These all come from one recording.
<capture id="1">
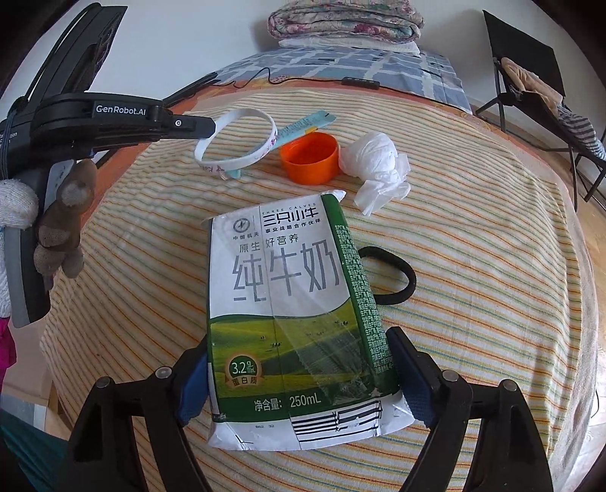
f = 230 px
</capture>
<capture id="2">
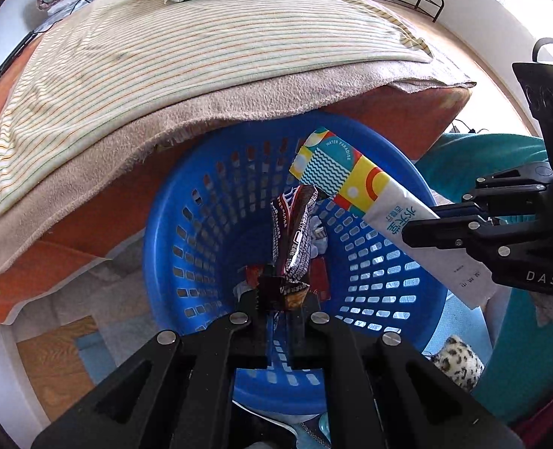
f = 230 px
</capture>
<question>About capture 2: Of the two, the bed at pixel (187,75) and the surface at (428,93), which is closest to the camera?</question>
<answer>the bed at pixel (187,75)</answer>
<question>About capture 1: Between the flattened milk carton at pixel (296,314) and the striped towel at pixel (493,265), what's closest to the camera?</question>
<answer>the flattened milk carton</answer>
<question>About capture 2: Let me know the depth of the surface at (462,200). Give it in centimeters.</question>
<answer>11.8 cm</answer>
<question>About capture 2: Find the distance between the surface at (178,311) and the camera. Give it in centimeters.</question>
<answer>14.6 cm</answer>
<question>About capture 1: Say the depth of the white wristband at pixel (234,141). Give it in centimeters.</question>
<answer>22.4 cm</answer>
